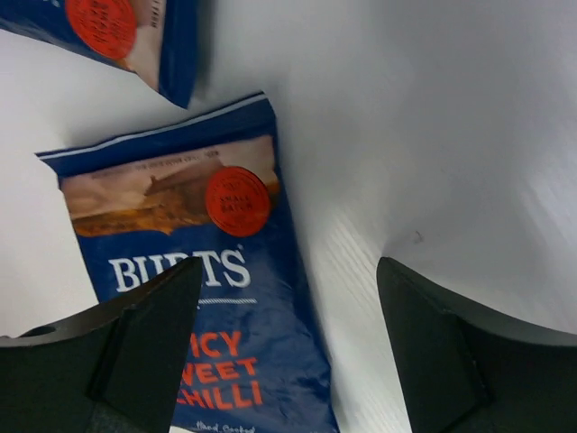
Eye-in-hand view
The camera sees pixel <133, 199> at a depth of 17 cm.
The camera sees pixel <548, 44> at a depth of 11 cm.
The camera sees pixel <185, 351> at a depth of 13 cm.
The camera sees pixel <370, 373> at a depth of 18 cm.
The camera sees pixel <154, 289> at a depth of 11 cm.
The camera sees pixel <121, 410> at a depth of 8 cm.
